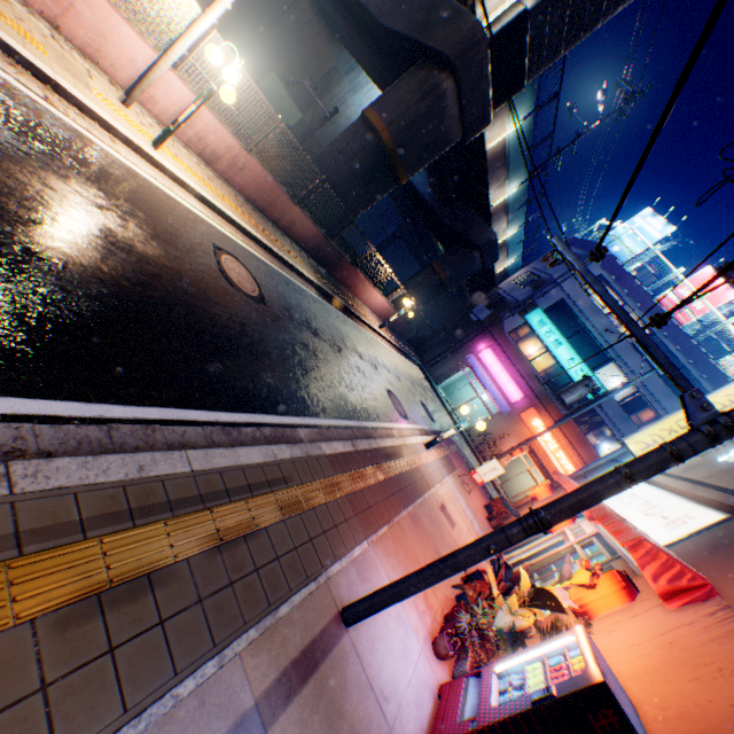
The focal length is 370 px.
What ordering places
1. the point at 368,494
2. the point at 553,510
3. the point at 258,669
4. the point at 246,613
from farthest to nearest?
the point at 368,494, the point at 553,510, the point at 246,613, the point at 258,669

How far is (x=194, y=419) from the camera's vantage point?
4.21 metres

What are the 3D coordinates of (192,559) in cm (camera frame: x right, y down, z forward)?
(-141, 155, 295)

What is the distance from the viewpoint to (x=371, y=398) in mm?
11258

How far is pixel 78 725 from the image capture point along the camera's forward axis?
1890 mm

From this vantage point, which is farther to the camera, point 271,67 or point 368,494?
point 271,67

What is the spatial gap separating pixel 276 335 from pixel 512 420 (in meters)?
23.9

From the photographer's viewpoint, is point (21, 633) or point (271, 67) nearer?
point (21, 633)

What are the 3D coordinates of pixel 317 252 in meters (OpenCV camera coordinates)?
(-2.01, -4.60, 14.80)

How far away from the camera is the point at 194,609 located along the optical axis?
2.74m

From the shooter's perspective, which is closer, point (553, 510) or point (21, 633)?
point (21, 633)

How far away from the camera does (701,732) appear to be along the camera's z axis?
353cm

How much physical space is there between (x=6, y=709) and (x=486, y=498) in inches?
742

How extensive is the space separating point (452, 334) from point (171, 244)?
26418mm

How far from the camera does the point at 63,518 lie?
236cm

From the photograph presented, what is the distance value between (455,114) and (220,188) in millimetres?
10094

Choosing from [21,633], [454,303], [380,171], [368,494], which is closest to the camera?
[21,633]

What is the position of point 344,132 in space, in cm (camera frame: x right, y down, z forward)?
(-86, -904, 1414)

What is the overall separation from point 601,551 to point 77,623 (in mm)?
10334

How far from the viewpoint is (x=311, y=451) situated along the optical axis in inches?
223

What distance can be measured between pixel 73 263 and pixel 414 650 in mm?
6333

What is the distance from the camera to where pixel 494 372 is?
28219 millimetres

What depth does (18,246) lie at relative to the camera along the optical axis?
3.52 m
